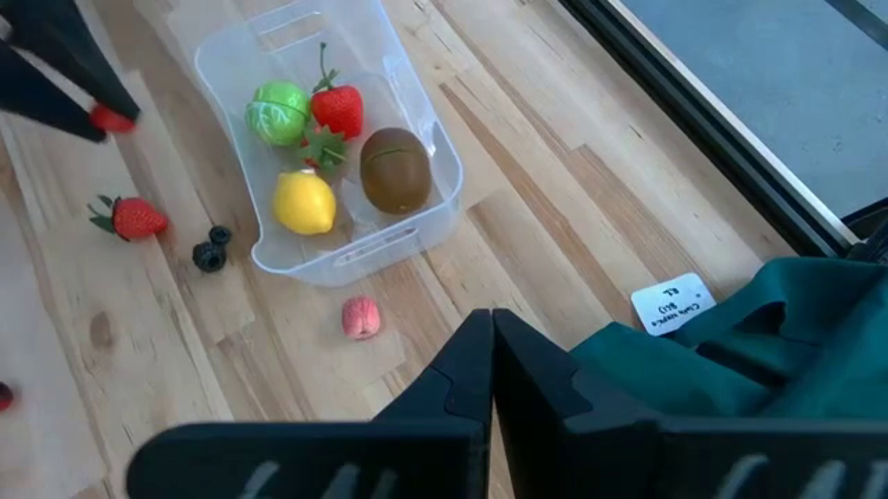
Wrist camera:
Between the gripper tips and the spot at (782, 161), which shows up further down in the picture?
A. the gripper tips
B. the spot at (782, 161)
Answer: A
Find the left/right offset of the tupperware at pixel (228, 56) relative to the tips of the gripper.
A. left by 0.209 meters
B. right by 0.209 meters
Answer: A
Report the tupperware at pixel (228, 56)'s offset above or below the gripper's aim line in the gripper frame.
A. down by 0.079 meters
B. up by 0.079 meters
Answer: B
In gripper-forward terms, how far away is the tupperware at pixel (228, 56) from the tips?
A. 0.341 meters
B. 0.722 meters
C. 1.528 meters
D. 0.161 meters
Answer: A
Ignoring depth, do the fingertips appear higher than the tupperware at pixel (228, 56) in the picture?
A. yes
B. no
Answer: B
